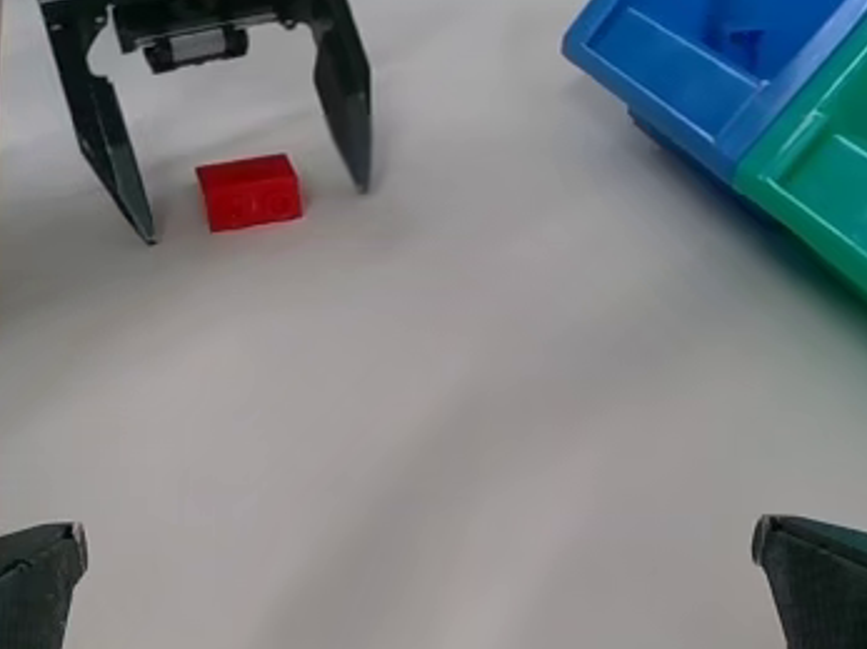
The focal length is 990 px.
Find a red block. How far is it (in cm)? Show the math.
Position in the image: (251, 193)
Edge pixels: (205, 200), (298, 183)
Apparent size = √((298 − 205)² + (200 − 183)²) = 95 px
True size ≈ 3.2 cm
Depth = focal length × true size / apparent size = 990 × 3.2 / 95 = 33.3 cm
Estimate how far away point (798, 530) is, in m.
0.097
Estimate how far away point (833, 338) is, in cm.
28.3
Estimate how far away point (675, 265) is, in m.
0.320
